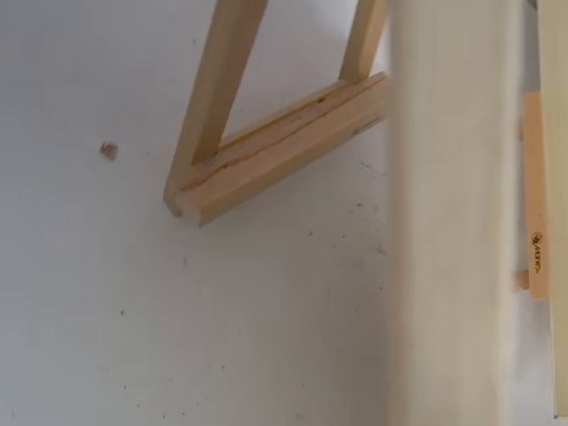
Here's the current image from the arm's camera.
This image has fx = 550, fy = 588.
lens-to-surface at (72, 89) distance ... 41.6 cm.
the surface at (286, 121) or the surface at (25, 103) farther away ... The surface at (286, 121).
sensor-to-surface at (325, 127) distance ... 46.1 cm.
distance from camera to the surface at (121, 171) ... 41.9 cm.
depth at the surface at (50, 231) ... 38.5 cm.
